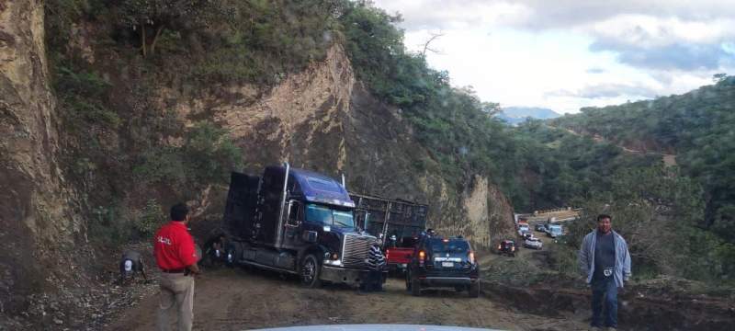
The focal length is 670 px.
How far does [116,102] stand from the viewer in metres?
22.4

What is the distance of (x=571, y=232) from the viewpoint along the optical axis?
2838cm

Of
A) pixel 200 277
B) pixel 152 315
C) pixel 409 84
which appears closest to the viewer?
pixel 152 315

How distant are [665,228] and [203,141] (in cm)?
1749

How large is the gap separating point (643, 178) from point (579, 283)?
14.2 m

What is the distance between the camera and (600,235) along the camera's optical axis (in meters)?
10.2

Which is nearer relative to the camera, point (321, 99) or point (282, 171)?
point (282, 171)

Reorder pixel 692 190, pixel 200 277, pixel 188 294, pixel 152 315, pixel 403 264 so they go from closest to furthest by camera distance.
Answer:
pixel 188 294
pixel 152 315
pixel 200 277
pixel 403 264
pixel 692 190

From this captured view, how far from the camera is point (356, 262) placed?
1742 cm

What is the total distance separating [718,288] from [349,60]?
94.7 ft

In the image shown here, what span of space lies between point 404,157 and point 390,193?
3897 mm

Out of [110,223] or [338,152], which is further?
[338,152]

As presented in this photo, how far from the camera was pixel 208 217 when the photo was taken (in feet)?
78.2

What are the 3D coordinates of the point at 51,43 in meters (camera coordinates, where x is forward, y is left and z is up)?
(21.22, 10.05, 3.88)

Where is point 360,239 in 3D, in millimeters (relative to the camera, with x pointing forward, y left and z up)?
(17688, 183, -1963)

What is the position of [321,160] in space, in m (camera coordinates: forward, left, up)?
(31.09, 2.17, 0.24)

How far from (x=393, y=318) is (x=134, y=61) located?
15823 millimetres

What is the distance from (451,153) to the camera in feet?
156

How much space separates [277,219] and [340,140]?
14.5 metres

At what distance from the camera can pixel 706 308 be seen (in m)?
11.9

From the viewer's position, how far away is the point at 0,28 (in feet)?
45.4

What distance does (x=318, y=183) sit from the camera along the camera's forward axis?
19.3 m

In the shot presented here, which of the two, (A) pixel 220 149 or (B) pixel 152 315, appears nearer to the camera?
(B) pixel 152 315
